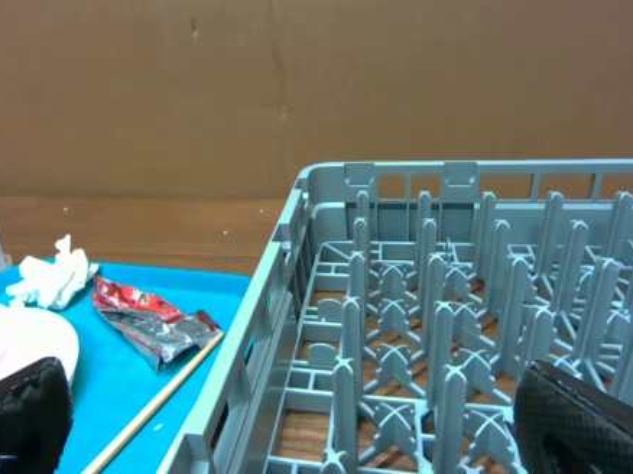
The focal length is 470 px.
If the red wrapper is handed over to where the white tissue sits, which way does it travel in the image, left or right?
left
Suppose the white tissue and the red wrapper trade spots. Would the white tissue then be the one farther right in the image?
yes
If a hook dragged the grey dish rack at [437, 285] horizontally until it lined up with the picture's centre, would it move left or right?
left
